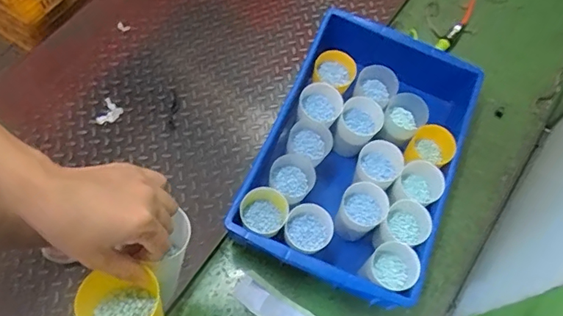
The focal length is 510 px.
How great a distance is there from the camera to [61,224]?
366 millimetres

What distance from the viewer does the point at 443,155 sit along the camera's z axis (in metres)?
0.782

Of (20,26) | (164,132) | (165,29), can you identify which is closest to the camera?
(164,132)

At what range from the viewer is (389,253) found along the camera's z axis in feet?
2.299

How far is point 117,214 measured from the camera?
1.229 feet

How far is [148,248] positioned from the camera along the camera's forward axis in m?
0.401

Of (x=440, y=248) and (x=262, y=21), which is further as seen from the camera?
(x=262, y=21)

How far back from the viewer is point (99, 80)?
4.625ft

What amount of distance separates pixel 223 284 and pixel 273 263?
0.081 m

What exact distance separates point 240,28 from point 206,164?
516mm

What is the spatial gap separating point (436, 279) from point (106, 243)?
564mm

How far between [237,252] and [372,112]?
0.302 metres

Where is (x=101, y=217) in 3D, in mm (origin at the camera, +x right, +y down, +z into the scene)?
(-132, 43, 371)

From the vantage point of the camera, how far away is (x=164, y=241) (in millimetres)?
407

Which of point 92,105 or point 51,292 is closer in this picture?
point 51,292

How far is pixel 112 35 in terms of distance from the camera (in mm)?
1528

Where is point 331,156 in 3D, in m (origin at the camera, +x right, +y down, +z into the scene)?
(0.083, -0.002, 0.836)

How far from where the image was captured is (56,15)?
191.1 centimetres

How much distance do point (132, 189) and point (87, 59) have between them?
121.6 cm

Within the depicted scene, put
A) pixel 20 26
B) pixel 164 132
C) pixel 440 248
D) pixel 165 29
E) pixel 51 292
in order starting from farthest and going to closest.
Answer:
pixel 20 26 → pixel 165 29 → pixel 164 132 → pixel 51 292 → pixel 440 248

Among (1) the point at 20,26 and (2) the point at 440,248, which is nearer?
(2) the point at 440,248

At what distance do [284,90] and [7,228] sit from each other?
2.573 feet

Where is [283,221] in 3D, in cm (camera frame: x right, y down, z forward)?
(0.3, 8.9, 70.6)
